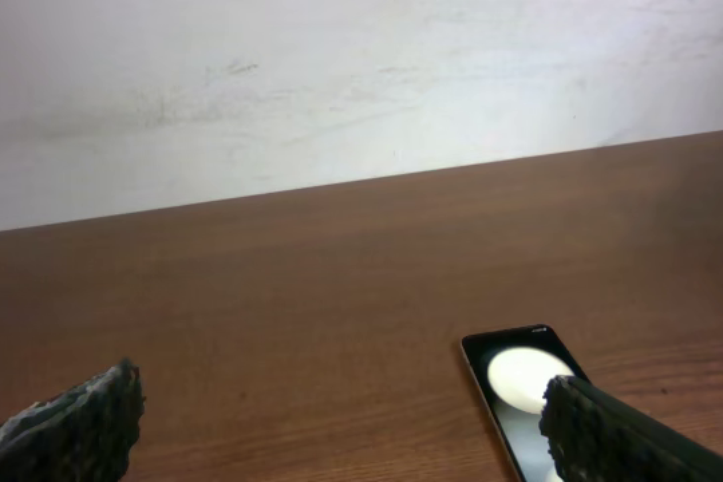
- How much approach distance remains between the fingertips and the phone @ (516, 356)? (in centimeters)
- 17 cm
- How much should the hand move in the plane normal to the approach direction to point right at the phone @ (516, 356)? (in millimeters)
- 116 mm to the right, 134 mm down
